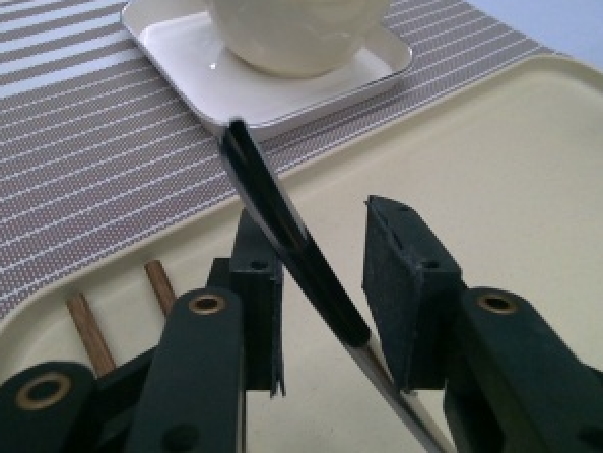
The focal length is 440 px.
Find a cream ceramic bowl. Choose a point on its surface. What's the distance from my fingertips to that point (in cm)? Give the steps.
Where the fingertips would meet: pixel (317, 238), depth: about 11.4 cm
Cream ceramic bowl: pixel (295, 13), depth: about 21.6 cm
Forward = object depth - fingertip depth = 21.6 - 11.4 = 10.2 cm
Right of the fingertips: about -0.2 cm
Down from the fingertips: about -10.4 cm
Total distance = sqrt(forward^2 + right^2 + down^2) = sqrt(10.2^2 + (-0.2)^2 + (-10.4)^2) = 14.6 cm
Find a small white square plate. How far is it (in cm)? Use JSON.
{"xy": [228, 92], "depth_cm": 26.1}
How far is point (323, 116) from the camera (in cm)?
25.5
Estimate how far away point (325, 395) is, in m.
0.157
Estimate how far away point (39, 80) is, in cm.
25.8
